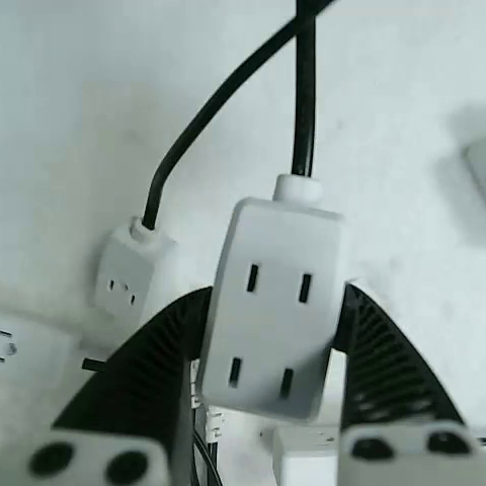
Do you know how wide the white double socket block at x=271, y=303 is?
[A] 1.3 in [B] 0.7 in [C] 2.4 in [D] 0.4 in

A

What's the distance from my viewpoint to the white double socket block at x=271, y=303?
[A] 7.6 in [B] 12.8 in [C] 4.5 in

C

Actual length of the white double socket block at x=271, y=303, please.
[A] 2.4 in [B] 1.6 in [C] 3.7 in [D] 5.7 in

A

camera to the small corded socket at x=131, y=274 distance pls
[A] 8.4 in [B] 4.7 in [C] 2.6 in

A

